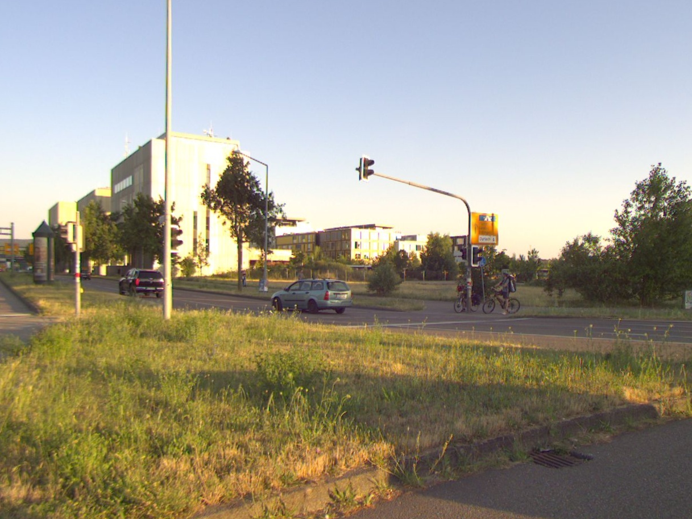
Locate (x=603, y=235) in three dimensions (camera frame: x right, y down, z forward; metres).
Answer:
(14.65, -1.30, 31.26)

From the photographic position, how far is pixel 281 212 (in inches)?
1767

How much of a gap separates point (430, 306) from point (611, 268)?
10.2m

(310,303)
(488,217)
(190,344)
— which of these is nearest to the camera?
(190,344)

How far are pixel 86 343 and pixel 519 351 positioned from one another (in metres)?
7.20

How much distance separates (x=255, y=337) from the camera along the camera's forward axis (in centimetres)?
1153

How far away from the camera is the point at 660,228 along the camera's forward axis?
30.3 m

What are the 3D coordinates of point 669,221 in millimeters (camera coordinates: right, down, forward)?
(17831, -1992, 30064)

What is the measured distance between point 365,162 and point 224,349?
14.1m

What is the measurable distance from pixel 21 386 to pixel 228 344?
4.06m

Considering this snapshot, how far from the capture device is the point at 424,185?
24.8 m

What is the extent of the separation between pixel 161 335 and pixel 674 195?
94.1ft

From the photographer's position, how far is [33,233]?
47.9m

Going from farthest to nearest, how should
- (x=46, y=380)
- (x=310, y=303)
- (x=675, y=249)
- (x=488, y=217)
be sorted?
(x=675, y=249) → (x=488, y=217) → (x=310, y=303) → (x=46, y=380)

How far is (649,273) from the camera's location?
3023 cm

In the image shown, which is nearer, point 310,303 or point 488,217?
point 310,303

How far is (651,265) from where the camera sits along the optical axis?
97.5ft

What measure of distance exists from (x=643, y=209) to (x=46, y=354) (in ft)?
103

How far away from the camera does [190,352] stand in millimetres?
9218

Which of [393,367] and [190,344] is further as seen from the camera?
[190,344]

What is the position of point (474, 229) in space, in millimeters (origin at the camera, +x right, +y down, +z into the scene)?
(6102, -1344, 26348)

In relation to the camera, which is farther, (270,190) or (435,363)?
(270,190)

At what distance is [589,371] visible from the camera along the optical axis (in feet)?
24.2
